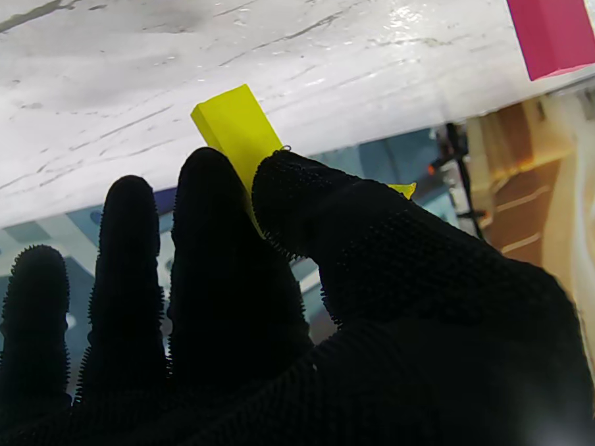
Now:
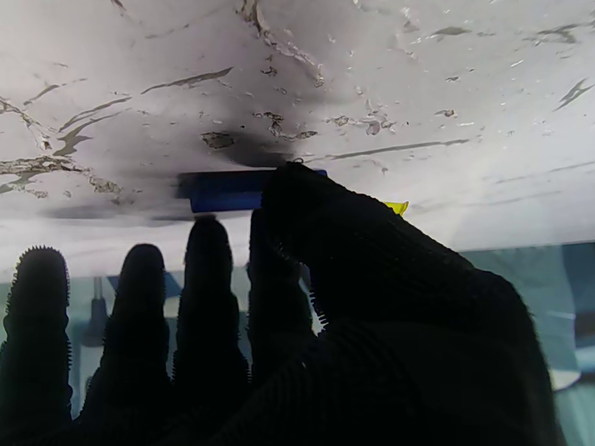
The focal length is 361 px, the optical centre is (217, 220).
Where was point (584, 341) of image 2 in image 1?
hidden
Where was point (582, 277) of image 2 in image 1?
[373, 171]
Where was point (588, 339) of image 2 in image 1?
hidden
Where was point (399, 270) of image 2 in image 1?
on the gripper
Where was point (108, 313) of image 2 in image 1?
out of view
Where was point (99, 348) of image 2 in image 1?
out of view
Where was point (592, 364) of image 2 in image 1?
hidden
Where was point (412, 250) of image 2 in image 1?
on the gripper
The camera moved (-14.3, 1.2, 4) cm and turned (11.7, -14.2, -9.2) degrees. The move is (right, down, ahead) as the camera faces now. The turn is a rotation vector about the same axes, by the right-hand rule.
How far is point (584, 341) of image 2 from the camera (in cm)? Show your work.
Same point in image 1: hidden, so can't triangulate
Estimated depth ≈ 63.6 cm
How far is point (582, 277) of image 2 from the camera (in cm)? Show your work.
Same point in image 1: (373, 171)
Lens distortion: too large to triangulate
Estimated depth ≈ 67.5 cm
